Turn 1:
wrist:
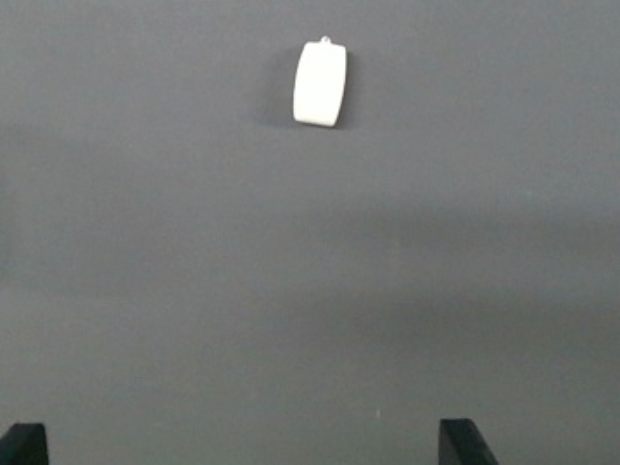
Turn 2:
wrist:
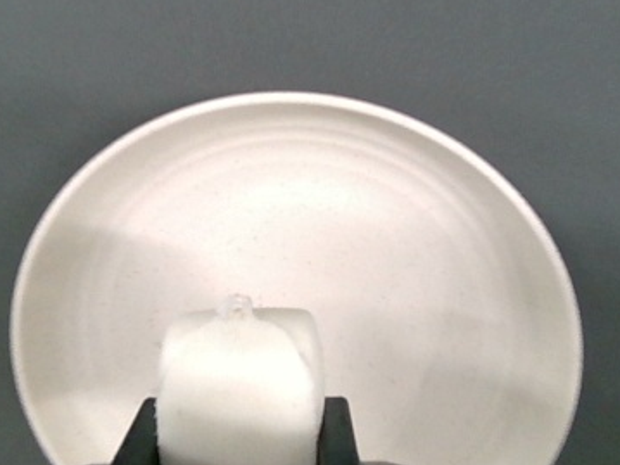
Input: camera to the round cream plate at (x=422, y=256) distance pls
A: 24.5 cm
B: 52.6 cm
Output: A
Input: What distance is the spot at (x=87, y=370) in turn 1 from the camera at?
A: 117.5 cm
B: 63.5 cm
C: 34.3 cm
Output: B
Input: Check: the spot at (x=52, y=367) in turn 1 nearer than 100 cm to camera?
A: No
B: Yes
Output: B
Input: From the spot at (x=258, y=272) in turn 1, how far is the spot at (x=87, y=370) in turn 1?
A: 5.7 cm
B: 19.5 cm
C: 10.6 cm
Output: B
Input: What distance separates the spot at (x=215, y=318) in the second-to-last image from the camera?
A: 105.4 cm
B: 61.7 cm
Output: B
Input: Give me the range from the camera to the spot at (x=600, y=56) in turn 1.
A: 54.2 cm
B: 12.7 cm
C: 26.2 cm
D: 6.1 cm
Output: A
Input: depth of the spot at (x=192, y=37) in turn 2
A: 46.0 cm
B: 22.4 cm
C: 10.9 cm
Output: B
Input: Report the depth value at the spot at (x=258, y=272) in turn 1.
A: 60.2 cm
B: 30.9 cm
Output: A
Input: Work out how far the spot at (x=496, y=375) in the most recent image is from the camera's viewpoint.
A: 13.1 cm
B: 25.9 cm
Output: B
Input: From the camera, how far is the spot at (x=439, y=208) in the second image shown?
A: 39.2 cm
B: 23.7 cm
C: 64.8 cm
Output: B
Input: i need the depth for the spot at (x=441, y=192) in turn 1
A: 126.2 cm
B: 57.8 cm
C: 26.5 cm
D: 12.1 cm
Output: B
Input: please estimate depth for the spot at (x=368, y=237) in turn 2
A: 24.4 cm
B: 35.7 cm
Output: A
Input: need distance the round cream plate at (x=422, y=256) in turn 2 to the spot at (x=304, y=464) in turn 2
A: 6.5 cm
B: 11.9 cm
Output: B
